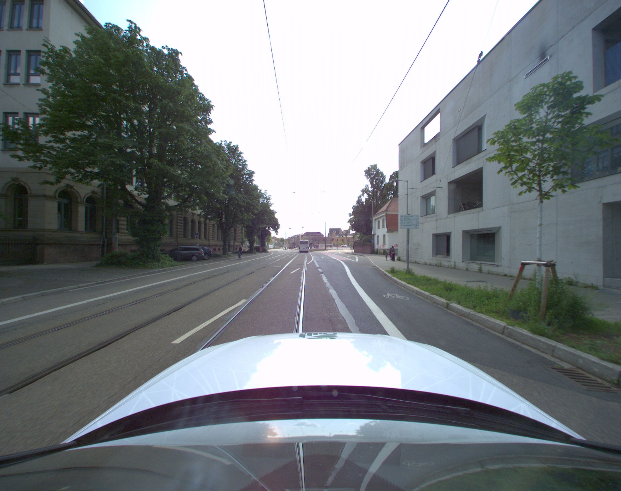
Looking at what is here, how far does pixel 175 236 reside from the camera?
30375 millimetres

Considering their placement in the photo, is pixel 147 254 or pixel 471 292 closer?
pixel 471 292

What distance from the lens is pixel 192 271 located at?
1449 cm

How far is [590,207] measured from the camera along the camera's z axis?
8.73m

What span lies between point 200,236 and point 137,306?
34.9 m

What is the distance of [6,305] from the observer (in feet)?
21.7

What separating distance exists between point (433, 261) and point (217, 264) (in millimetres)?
18168

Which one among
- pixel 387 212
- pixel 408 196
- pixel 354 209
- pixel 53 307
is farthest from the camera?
pixel 354 209

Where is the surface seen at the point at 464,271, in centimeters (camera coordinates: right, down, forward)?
(918, 169, 1427)

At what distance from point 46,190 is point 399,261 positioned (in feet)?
96.0

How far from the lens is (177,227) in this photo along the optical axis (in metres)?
30.4

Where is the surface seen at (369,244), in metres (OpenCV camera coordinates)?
(11.87, 0.15, 50.66)

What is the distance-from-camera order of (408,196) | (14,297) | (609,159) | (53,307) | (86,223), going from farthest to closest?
1. (408,196)
2. (86,223)
3. (609,159)
4. (14,297)
5. (53,307)

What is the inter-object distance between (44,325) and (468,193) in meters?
22.4

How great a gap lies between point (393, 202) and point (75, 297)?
44712 mm

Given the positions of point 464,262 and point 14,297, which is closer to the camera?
point 14,297

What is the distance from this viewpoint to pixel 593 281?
8.64m

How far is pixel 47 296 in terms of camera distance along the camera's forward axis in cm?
771

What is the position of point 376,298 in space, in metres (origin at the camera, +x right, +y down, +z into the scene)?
(1.89, 1.65, 7.15)

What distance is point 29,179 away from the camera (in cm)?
1584

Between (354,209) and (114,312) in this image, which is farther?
(354,209)

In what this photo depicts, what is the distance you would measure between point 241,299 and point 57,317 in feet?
12.7

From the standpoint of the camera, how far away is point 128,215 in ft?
48.7
